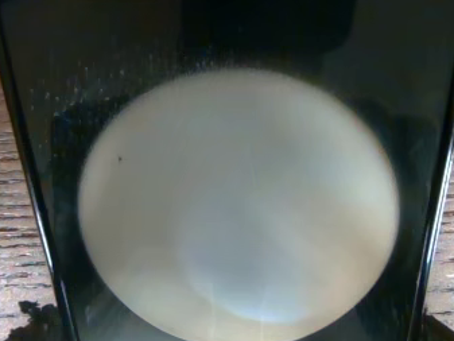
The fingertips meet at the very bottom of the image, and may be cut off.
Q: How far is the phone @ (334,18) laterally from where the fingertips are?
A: right 1.3 cm
